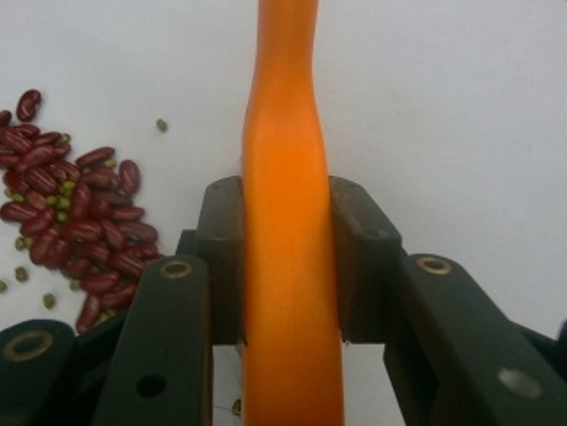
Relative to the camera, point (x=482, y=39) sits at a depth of 0.227 m.
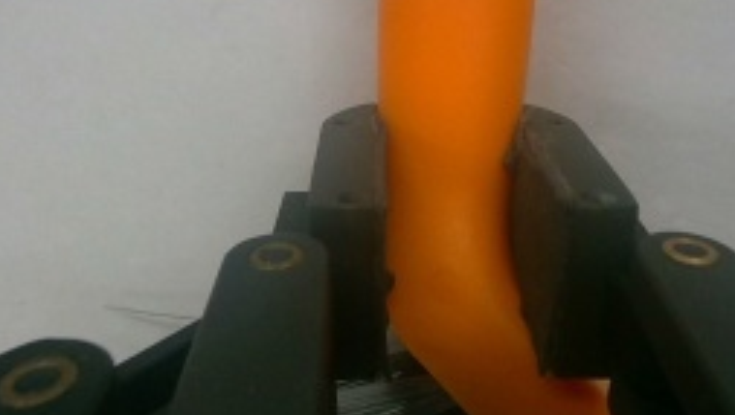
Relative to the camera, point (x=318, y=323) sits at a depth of 0.062 m.
